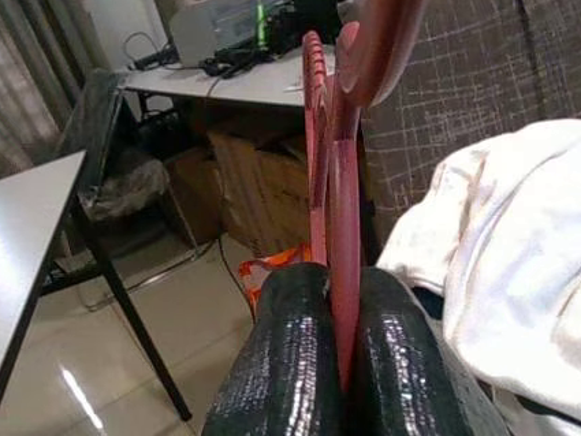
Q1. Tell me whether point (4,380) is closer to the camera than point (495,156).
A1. nope

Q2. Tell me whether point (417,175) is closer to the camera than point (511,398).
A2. nope

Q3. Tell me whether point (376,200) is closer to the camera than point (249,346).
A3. nope

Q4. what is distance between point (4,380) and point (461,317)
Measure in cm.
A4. 42.0 centimeters

